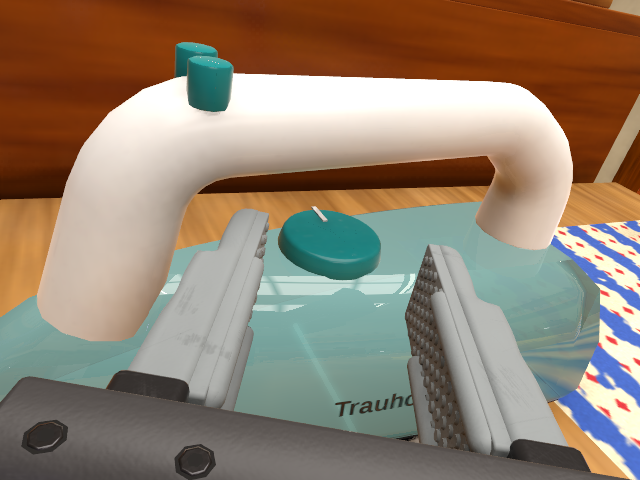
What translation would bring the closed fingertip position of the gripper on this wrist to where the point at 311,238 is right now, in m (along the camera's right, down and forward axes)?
(-0.010, -0.009, 0.030)

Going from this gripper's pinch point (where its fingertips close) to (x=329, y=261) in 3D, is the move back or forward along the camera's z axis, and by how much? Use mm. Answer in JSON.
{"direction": "forward", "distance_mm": 21}

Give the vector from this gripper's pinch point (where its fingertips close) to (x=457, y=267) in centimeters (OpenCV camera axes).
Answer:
(3.2, -0.1, -1.8)

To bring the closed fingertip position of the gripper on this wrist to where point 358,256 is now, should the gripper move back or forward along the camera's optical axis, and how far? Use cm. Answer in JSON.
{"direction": "forward", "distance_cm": 2.5}

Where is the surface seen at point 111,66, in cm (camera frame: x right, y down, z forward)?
(-14.2, -11.8, 32.6)

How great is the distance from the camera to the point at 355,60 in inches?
15.65

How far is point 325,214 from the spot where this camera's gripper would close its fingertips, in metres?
0.052

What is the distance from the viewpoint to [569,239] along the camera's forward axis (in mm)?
427

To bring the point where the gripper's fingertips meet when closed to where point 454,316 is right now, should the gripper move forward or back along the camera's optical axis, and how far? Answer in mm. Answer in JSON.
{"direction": "back", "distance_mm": 39}

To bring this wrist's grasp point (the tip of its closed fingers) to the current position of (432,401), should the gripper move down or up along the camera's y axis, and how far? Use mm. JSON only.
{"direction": "down", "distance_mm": 31}

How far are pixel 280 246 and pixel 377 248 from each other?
0.038 metres

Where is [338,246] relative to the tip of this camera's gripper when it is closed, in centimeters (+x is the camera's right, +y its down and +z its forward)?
(0.1, -0.6, 2.8)

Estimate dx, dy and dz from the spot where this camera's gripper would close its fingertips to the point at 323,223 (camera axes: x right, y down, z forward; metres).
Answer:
(-0.005, -0.015, 0.042)

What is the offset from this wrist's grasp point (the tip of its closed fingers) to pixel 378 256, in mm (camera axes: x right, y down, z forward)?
(16, -2, 33)

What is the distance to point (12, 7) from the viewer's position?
28.7 centimetres

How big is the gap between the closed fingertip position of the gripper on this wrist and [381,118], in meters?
0.049

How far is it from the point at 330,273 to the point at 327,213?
3.7 cm

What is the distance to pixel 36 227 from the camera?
0.974ft

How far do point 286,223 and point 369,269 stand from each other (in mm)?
37

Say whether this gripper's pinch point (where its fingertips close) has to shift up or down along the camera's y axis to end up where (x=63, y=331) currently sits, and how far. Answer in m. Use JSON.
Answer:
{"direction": "down", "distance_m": 0.019}
